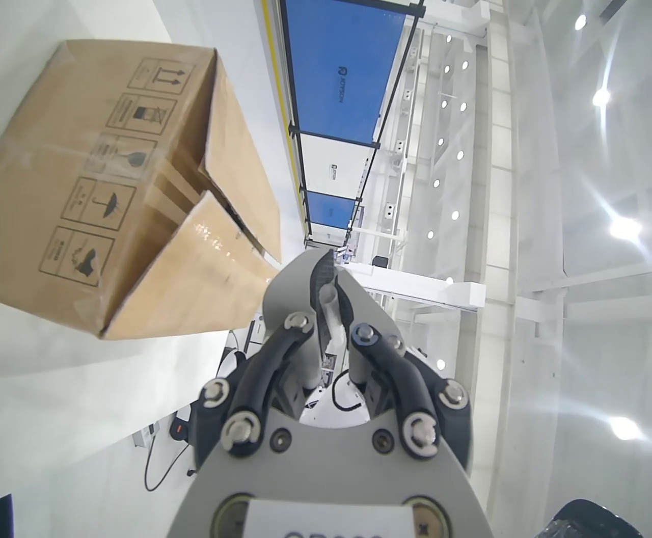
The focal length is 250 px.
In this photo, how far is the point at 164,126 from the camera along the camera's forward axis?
0.568 feet

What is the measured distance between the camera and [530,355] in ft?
13.801

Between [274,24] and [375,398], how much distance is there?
109.00 inches

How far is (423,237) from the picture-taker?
6.259 meters

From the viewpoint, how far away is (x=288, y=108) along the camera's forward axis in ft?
8.794

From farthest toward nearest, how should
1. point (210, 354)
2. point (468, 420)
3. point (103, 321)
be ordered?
1. point (210, 354)
2. point (103, 321)
3. point (468, 420)

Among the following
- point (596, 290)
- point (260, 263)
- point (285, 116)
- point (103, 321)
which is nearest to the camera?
point (103, 321)

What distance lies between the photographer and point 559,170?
3858 millimetres

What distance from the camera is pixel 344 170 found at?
3445 mm

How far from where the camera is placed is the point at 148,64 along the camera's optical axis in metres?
0.184

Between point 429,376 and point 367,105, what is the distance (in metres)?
2.894

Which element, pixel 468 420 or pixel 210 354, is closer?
pixel 468 420

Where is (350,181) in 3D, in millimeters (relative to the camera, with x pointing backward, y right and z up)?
(-3661, 276, 1319)

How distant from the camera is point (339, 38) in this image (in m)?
1.882

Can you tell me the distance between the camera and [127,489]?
1.413 m

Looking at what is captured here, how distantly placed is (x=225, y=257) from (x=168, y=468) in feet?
8.436

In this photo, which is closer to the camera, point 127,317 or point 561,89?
point 127,317

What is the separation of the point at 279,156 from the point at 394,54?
1536mm

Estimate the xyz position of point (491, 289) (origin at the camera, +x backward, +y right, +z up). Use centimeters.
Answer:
(-461.0, 304.4, -38.8)

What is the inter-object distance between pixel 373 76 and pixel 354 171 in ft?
4.429

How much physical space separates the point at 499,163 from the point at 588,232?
214.3 cm

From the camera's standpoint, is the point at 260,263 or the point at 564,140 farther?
the point at 564,140

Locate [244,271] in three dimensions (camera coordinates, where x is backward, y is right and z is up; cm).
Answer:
(-32.7, -11.8, -0.3)
